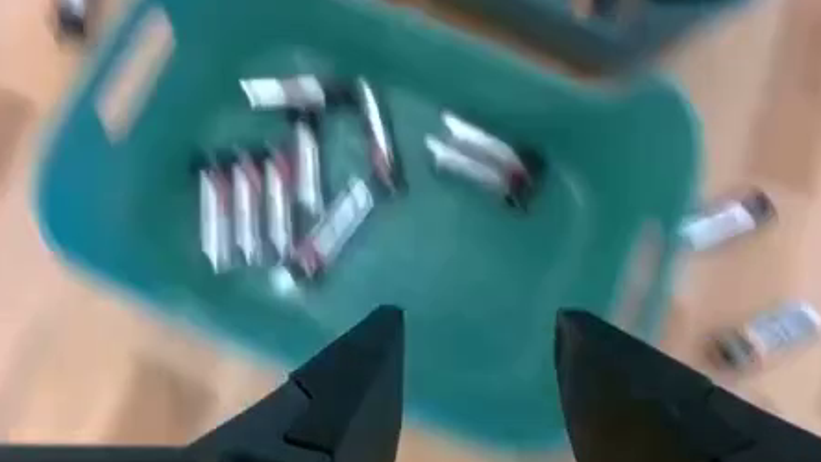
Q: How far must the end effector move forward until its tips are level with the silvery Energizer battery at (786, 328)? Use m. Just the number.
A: 0.149
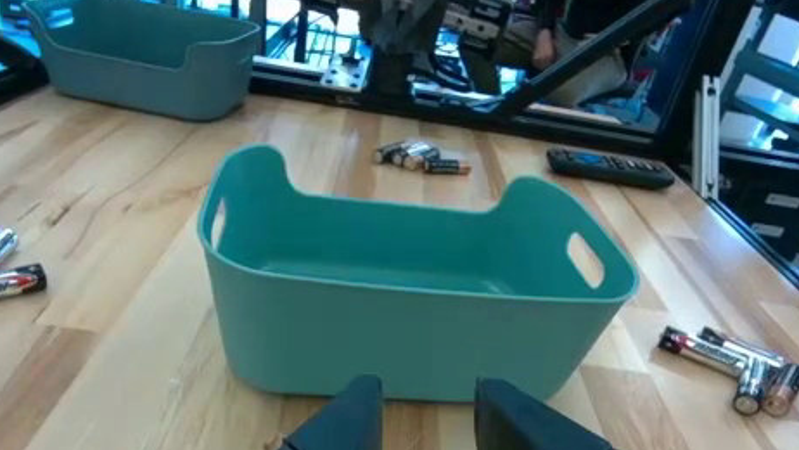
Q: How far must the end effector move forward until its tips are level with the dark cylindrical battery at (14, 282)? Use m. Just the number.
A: 0.183
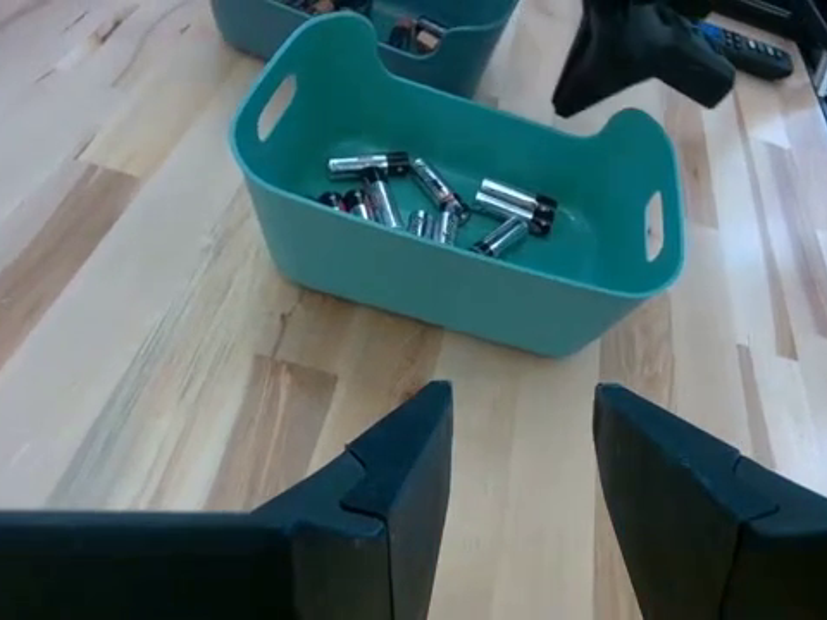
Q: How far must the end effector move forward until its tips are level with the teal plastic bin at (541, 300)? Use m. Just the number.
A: 0.135
